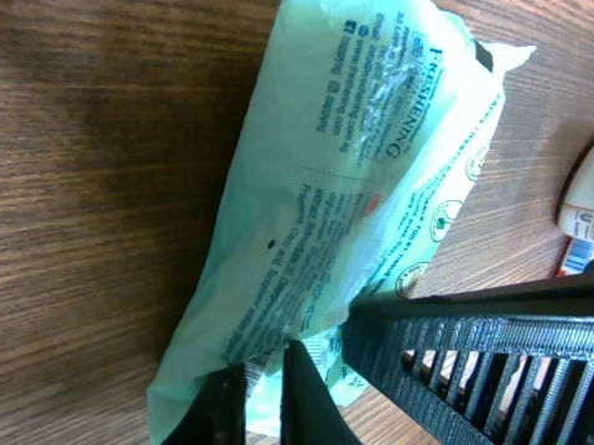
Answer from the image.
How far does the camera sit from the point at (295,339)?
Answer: Maybe 9.4 centimeters.
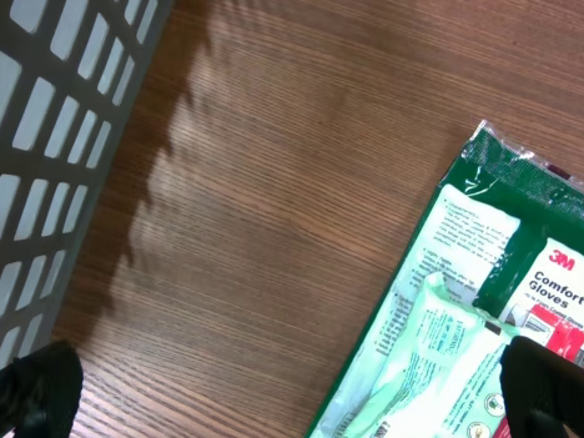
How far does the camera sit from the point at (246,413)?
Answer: Maybe 26.4 centimeters.
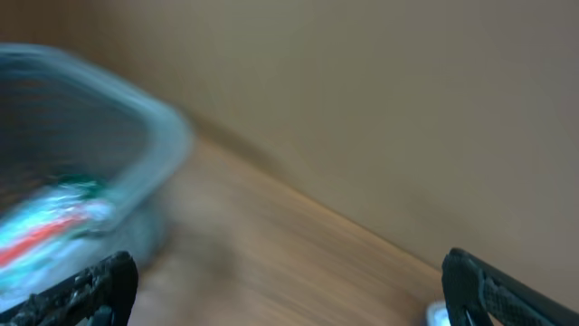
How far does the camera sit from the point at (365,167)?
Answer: Maybe 54.2 centimeters.
